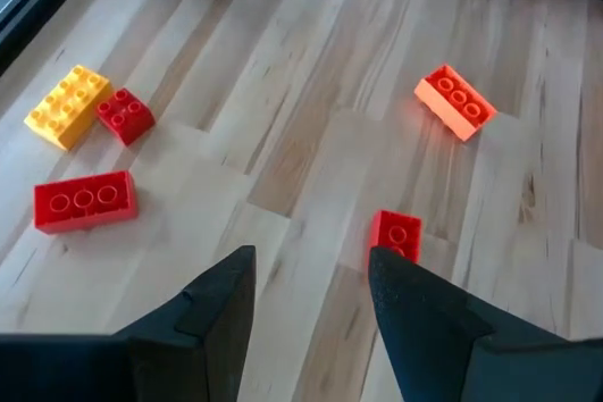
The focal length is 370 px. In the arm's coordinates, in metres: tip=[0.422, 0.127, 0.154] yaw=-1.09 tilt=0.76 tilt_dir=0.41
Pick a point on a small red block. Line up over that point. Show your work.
Small red block: at (394, 226)
Where the gripper would land: (284, 320)
Error right in the image ~ 0.080 m
Error up in the image ~ 0.064 m
Image right, in the arm's axes = (cos(yaw), sin(yaw)) = (cos(-1.09), sin(-1.09)) = (0.462, -0.887)
Image up, in the arm's axes = (-sin(yaw), cos(yaw)) = (0.887, 0.462)
Move = error right * image right + error up * image up = 0.080 * (0.462, -0.887) + 0.064 * (0.887, 0.462) = (0.094, -0.041) m
New position = tip + move = (0.422, 0.127) + (0.094, -0.041) = (0.516, 0.086) m
Length of the move = sqrt(0.094**2 + (-0.041)**2) = 0.103 m
Lined up to begin with (within 0.02 m)? 0.103 >= 0.02, so no
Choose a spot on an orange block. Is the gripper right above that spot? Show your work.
Orange block: at (450, 97)
Where the gripper would land: (284, 320)
Error right in the image ~ 0.144 m
Error up in the image ~ 0.185 m
Image right, in the arm's axes = (cos(yaw), sin(yaw)) = (cos(-1.09), sin(-1.09)) = (0.462, -0.887)
Image up, in the arm's axes = (-sin(yaw), cos(yaw)) = (0.887, 0.462)
Move = error right * image right + error up * image up = 0.144 * (0.462, -0.887) + 0.185 * (0.887, 0.462) = (0.231, -0.042) m
New position = tip + move = (0.422, 0.127) + (0.231, -0.042) = (0.653, 0.085) m
Length of the move = sqrt(0.231**2 + (-0.042)**2) = 0.235 m
Lined up (within 0.02 m)? 0.235 >= 0.02, so no
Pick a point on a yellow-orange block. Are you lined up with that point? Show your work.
Yellow-orange block: at (59, 119)
Where the gripper would land: (284, 320)
Error right in the image ~ -0.177 m
Error up in the image ~ 0.144 m
Image right, in the arm's axes = (cos(yaw), sin(yaw)) = (cos(-1.09), sin(-1.09)) = (0.462, -0.887)
Image up, in the arm's axes = (-sin(yaw), cos(yaw)) = (0.887, 0.462)
Move = error right * image right + error up * image up = -0.177 * (0.462, -0.887) + 0.144 * (0.887, 0.462) = (0.046, 0.224) m
New position = tip + move = (0.422, 0.127) + (0.046, 0.224) = (0.468, 0.351) m
Length of the move = sqrt(0.046**2 + 0.224**2) = 0.229 m
Lined up (within 0.02 m)? 0.229 >= 0.02, so no
